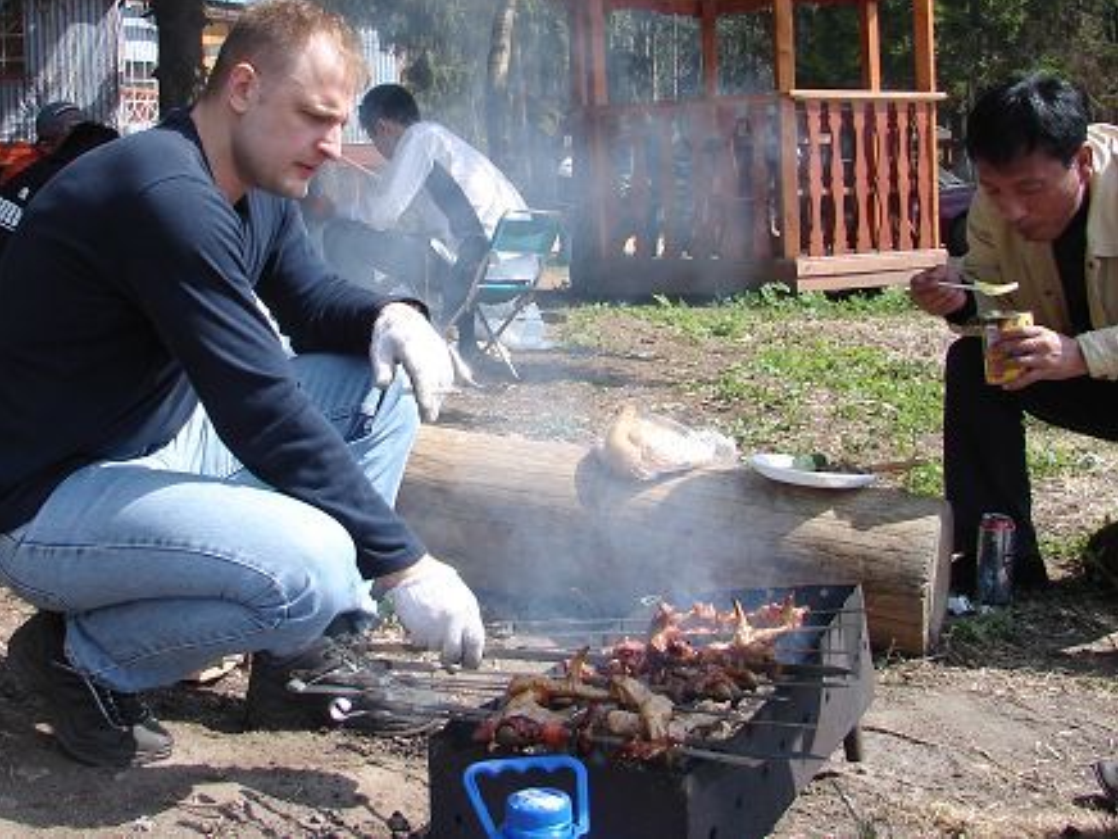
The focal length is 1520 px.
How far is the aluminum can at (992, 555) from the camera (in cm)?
409.8
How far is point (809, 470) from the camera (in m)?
3.823
